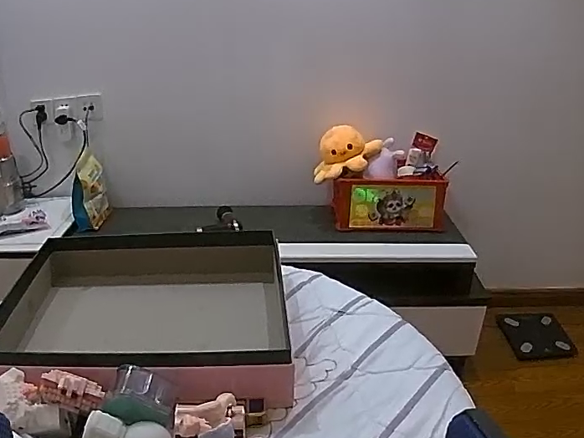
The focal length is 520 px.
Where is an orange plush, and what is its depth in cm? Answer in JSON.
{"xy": [345, 148], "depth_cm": 137.5}
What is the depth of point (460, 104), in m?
1.441
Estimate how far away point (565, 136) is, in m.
1.437
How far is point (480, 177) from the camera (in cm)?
153.9
